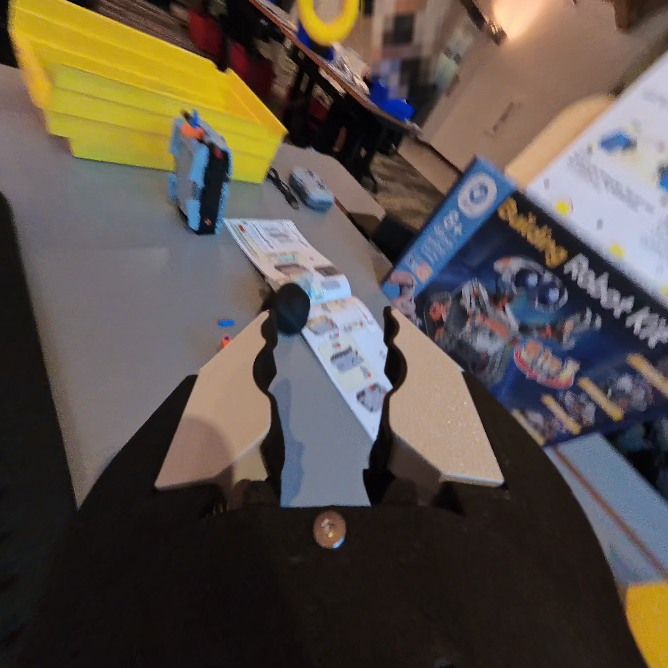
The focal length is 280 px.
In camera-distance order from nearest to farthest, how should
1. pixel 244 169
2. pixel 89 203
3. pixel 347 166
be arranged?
pixel 89 203, pixel 244 169, pixel 347 166

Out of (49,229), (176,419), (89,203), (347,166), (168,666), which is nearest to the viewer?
(168,666)

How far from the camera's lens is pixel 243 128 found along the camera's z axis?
0.418 metres

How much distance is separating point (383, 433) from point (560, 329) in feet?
1.083

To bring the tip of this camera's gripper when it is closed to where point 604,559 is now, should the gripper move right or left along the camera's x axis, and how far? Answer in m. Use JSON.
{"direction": "right", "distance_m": 0.050}

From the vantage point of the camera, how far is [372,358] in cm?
36.5

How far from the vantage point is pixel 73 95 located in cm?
29.9

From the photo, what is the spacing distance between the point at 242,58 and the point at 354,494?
13.518 ft

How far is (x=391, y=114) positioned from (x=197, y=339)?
244.5 centimetres

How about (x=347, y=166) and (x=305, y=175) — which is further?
(x=347, y=166)

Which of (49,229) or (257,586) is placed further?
(49,229)

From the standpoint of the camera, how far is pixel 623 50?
457.8 centimetres

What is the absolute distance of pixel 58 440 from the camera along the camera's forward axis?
7.01 inches

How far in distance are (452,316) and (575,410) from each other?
172mm

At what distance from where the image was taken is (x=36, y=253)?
0.255 meters

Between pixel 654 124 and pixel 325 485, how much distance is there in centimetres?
55.4

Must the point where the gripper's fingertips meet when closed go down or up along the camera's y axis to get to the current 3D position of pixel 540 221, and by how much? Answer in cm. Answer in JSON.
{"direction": "up", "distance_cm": 10.7}

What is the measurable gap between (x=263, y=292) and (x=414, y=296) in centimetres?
23.0

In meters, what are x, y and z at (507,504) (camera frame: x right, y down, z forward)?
(0.036, 0.035, 0.058)

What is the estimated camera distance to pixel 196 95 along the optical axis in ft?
1.693

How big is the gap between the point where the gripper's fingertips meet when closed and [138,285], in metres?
0.236

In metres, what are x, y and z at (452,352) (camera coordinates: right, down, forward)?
(0.173, 0.027, 0.408)

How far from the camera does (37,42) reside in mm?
375

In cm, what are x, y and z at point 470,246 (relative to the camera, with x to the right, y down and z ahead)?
(17.5, -11.2, 35.9)

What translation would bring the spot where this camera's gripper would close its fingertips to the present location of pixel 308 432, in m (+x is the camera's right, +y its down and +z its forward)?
(-0.022, 0.107, 0.113)

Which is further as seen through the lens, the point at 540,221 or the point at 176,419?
the point at 540,221

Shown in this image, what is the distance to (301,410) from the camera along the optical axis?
10.93 inches
